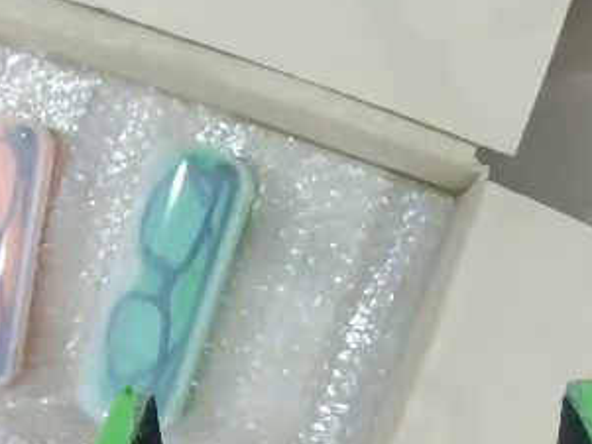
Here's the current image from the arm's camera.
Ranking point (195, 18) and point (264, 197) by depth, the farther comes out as point (264, 197).
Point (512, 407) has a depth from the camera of 29 cm.
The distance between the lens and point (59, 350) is 42 cm.
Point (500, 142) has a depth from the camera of 31 cm.
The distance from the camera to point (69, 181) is 42 cm.
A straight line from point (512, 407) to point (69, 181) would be 28 cm long.
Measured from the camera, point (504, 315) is 28 cm away.
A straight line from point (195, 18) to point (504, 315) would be 19 cm long.
